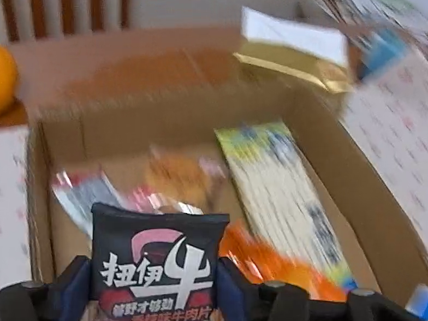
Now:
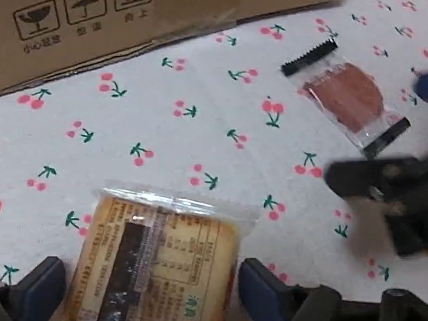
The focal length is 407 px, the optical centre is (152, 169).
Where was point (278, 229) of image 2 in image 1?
out of view
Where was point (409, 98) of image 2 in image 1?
out of view
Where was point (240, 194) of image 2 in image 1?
out of view
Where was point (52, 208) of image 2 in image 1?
out of view
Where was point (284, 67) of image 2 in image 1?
out of view
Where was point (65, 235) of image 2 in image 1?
out of view
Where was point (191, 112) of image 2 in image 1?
out of view
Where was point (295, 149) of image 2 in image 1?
out of view
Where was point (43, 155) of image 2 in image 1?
out of view
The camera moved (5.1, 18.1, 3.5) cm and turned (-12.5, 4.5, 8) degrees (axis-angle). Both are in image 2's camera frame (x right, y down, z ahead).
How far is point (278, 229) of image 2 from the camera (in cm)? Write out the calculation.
Same point in image 1: out of view, so can't triangulate
Estimated depth ≈ 17.5 cm
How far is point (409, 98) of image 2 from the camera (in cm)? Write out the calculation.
Same point in image 1: out of view, so can't triangulate
Estimated depth ≈ 21.9 cm
